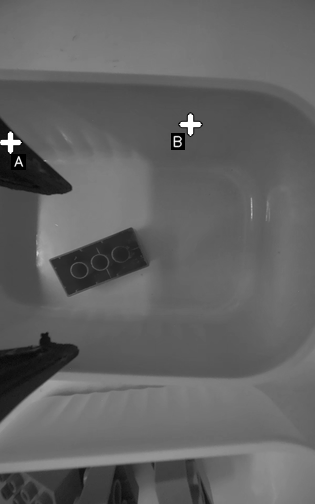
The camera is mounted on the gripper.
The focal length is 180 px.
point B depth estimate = 4 inches
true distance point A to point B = 4 inches
